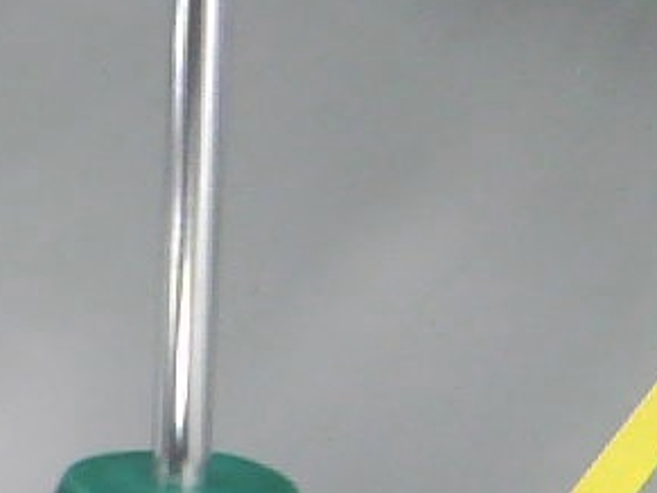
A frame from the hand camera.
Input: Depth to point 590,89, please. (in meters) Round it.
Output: 1.69
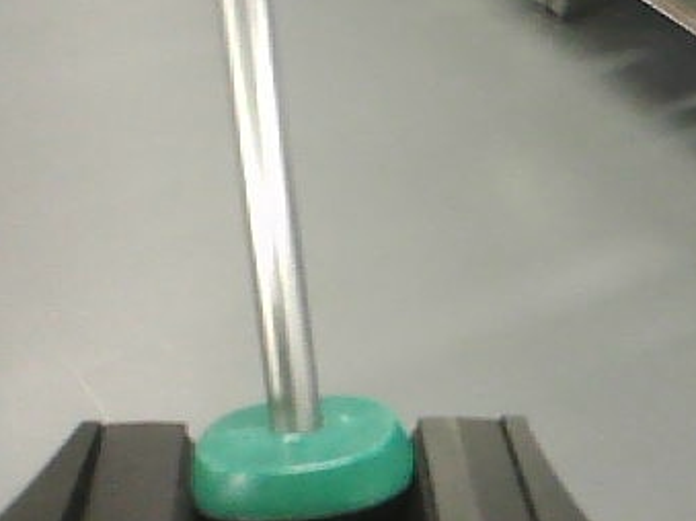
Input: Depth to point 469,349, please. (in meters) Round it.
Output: 1.59
